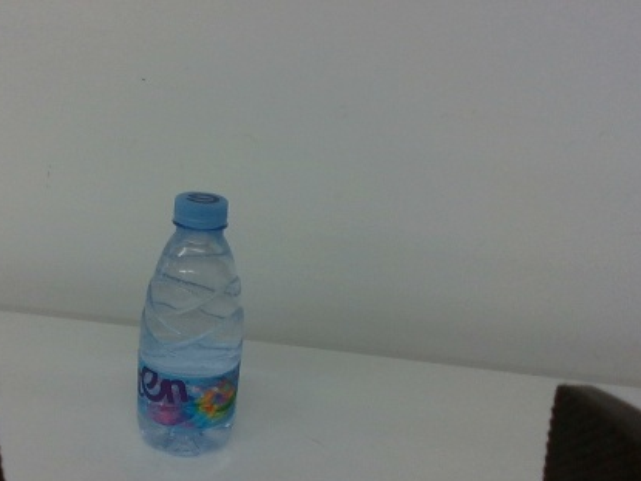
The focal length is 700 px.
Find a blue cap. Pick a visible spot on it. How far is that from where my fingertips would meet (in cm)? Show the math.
Where the fingertips would meet: pixel (282, 470), depth ≈ 11.9 cm
Blue cap: pixel (200, 208), depth ≈ 39.5 cm
Forward = object depth − fingertip depth = 39.5 − 11.9 = 27.6 cm
Right of the fingertips ≈ -2.9 cm
Down from the fingertips ≈ -7.4 cm
Distance = √(forward² + right² + down²) = √(27.6² + (-2.9)² + (-7.4)²) = 28.7 cm
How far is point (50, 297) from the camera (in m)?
0.67
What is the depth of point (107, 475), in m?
0.42
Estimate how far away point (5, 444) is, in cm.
44.1
